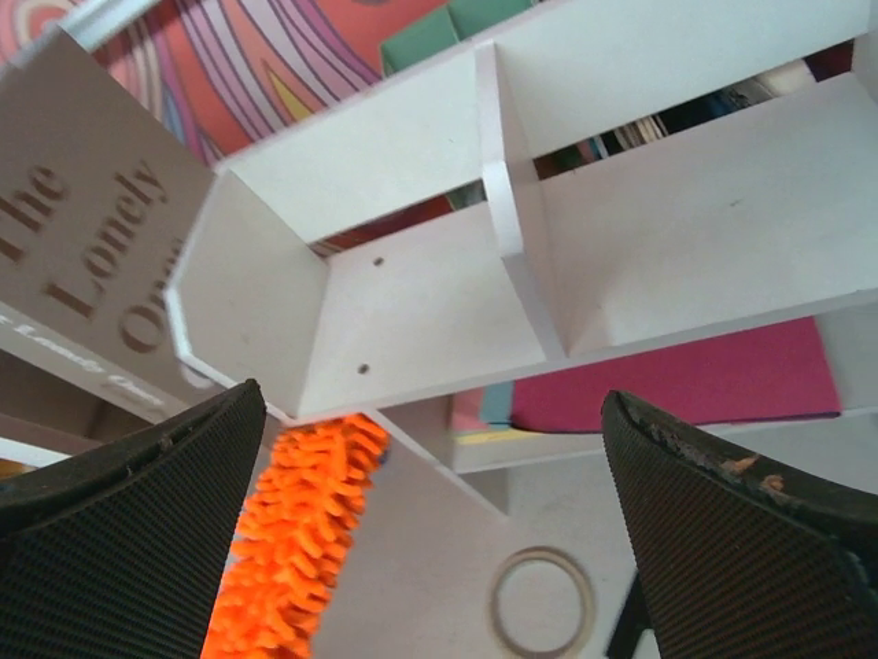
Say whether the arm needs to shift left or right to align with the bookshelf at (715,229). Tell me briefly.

Right, no doubt.

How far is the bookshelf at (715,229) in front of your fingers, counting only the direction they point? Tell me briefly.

Close to 14.9 cm.

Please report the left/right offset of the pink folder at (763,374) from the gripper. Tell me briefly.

Approximately 21.3 cm to the right.

